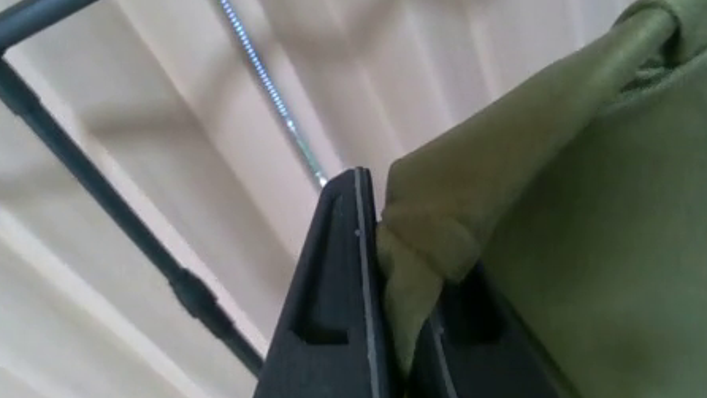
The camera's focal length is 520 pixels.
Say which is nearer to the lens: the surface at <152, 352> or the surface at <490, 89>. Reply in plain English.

It looks like the surface at <490, 89> is nearer.

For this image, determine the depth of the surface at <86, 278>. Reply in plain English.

Maybe 76.6cm.

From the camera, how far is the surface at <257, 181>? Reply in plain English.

The depth is 77.0cm.

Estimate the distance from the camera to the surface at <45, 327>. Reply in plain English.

Roughly 86.0cm.

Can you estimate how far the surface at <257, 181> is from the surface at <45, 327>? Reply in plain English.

About 45.8cm apart.

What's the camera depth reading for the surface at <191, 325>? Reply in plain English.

91.1cm from the camera.

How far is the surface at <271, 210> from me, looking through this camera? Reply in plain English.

The depth is 81.0cm.

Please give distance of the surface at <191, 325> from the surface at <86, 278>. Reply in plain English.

~21.1cm

